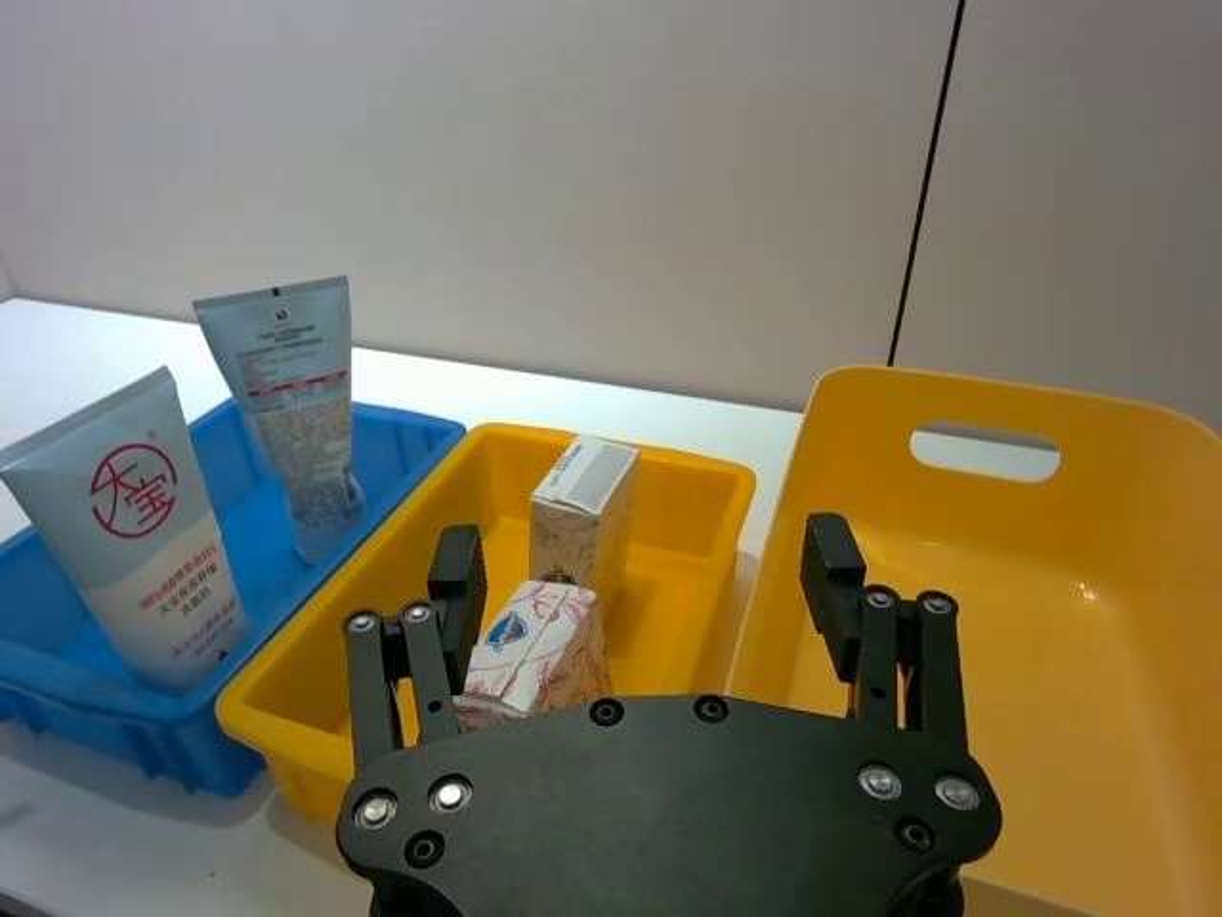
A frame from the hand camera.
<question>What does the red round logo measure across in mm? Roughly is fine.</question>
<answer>roughly 31 millimetres</answer>
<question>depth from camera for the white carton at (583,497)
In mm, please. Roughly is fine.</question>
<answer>I'd estimate 330 millimetres.</answer>
